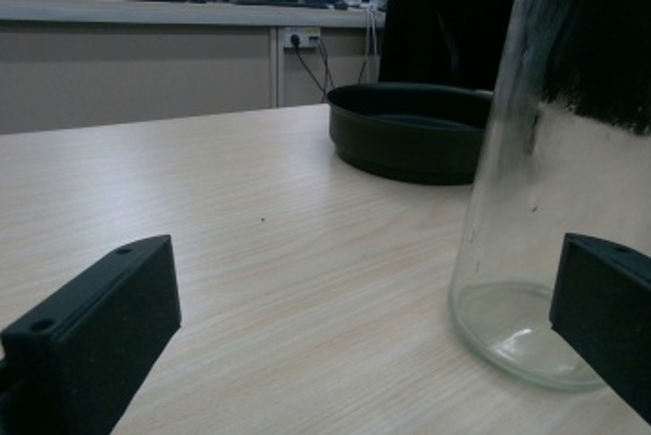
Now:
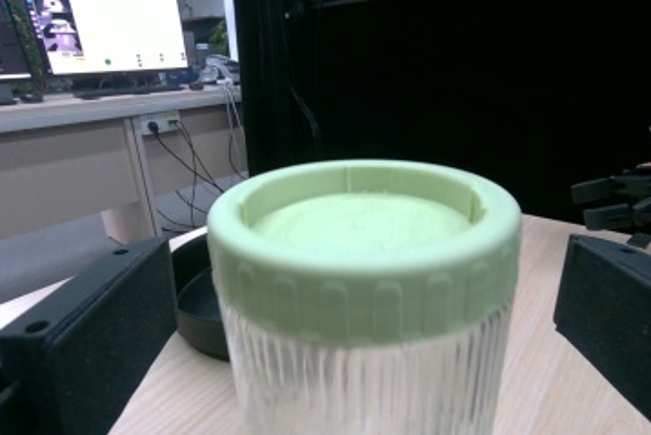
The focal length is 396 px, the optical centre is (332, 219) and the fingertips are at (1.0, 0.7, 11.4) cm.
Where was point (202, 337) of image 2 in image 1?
[365, 144]
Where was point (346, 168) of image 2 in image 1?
out of view
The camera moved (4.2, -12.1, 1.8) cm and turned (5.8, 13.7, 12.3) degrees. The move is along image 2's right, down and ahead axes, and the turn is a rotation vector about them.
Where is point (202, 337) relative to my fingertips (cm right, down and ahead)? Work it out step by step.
Match in image 1: (365, 144)
Lens distortion: small
With the camera's turn undone = (365, 144) rotated by (-5.8, -13.7, -12.3) degrees = (258, 189)
Parallax in y = 189 - 337 = -148 px
Pixels from centre = 189 - 219 = -30 px
Depth = (focal length * move down - pixels from centre * move ahead) / parallax = (396 * (-12.1) - (-30) * 1.8) / (-148) = (-4791.6 - (-54)) / (-148) = -4737.6 / (-148) = 32.0 cm
Right of the camera = (x - centre x) * depth / focal length = (202 - 332) * 32.0 / 396 = -10.5 cm
Down from the camera = (y - centre y) * depth / focal length = (337 - 219) * 32.0 / 396 = 9.5 cm
Offset = (right, down, depth) - fingertips = (-10.5, 9.5, 32.0) - (1.0, 0.7, 11.4) = (-11.5, 8.8, 20.6) cm
If I closed now, would that point be between the fingertips? no
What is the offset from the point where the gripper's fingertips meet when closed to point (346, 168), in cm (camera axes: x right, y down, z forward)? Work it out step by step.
Match in image 1: out of view, so can't triangulate
Depth: about 13.5 cm
Right of the camera = (x - centre x) * depth / focal length = (346 - 332) * 13.5 / 396 = 0.5 cm
Down from the camera = (y - centre y) * depth / focal length = (168 - 219) * 13.5 / 396 = -1.7 cm
Offset = (right, down, depth) - fingertips = (0.5, -1.7, 13.5) - (1.0, 0.7, 11.4) = (-0.5, -2.4, 2.1) cm
If I closed now, would that point be between the fingertips? no
